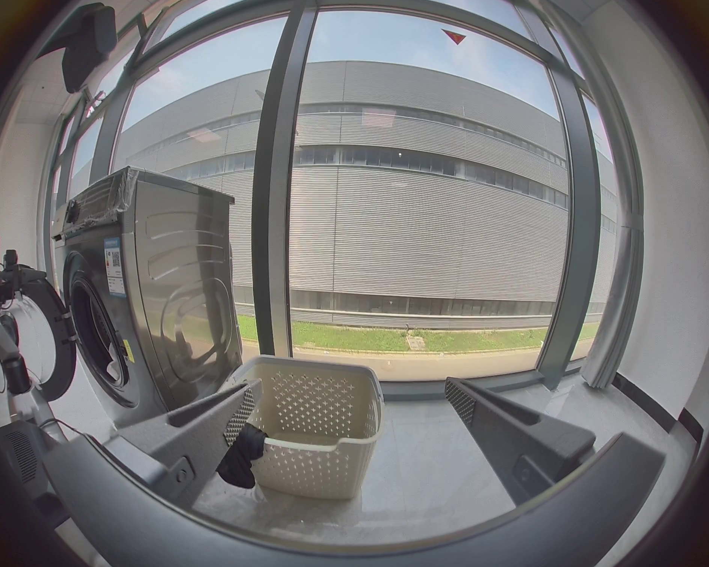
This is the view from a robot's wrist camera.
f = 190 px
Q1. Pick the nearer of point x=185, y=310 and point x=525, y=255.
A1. point x=185, y=310

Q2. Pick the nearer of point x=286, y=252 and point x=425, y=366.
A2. point x=286, y=252

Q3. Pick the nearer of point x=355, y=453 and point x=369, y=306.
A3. point x=355, y=453

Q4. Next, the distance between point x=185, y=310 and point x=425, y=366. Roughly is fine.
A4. 0.92 m

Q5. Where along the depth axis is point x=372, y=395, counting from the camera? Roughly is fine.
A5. 0.49 m

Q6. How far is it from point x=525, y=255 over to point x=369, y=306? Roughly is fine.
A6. 0.72 m

